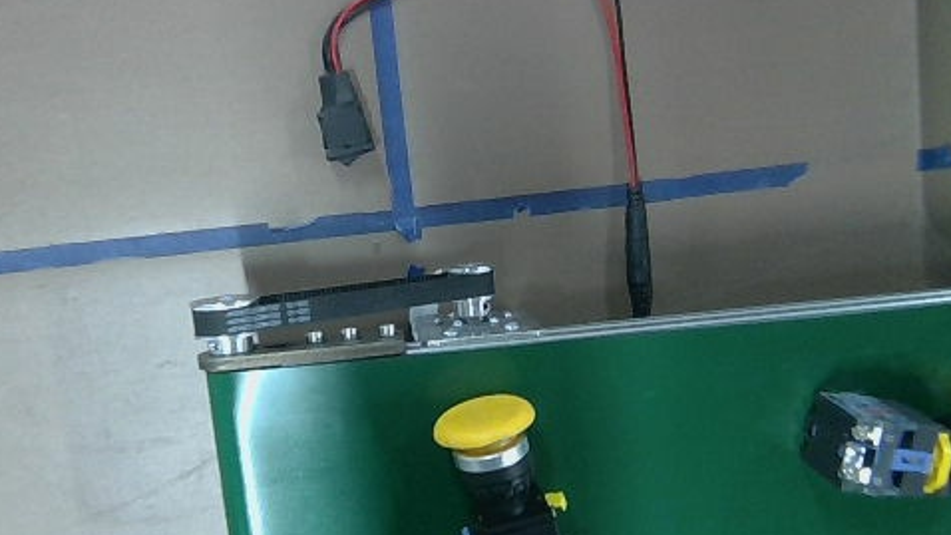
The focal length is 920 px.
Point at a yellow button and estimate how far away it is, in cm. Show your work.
Pixel: (482, 422)
Opposite edges: (435, 432), (535, 413)
Span in pixels = sqrt((535 - 435)^2 + (432 - 413)^2) = 102 px
Physical span ≈ 4.0 cm
Distance = focal length * physical span / span in pixels = 920 * 4.0 / 102 = 36.1 cm
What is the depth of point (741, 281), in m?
0.433
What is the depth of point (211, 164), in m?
0.414
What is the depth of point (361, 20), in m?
0.405
